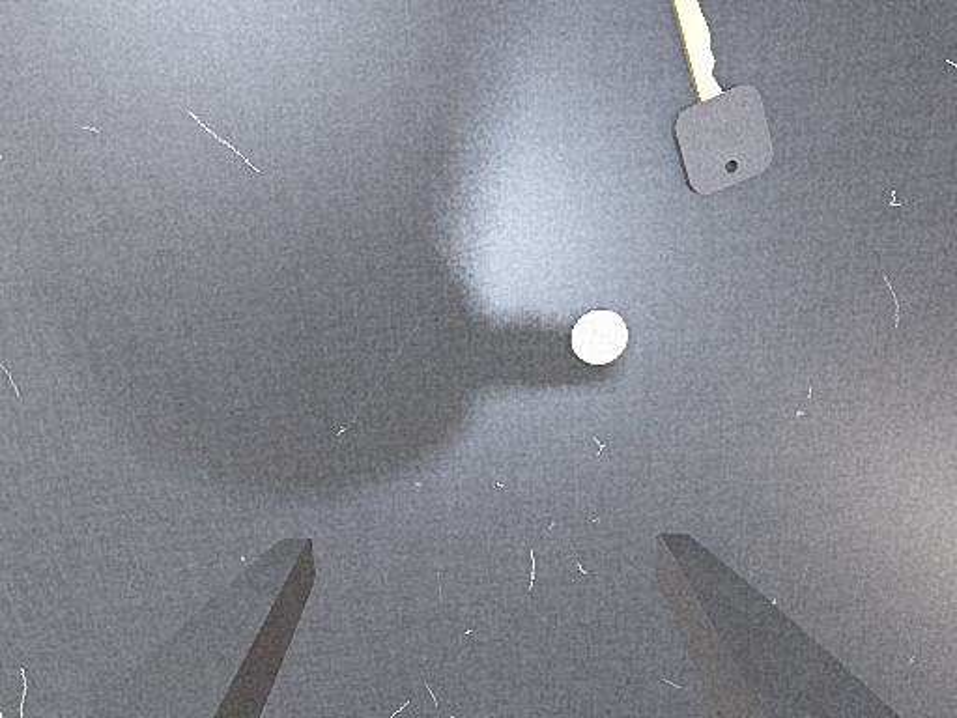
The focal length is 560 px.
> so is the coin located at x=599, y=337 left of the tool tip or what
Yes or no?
no
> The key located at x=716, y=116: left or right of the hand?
right
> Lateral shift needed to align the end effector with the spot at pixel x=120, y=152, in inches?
4.4 in left
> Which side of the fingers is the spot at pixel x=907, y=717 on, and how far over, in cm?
19.8 cm right
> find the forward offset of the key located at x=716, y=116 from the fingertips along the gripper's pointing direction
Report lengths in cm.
9.7 cm
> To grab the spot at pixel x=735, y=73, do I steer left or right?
right
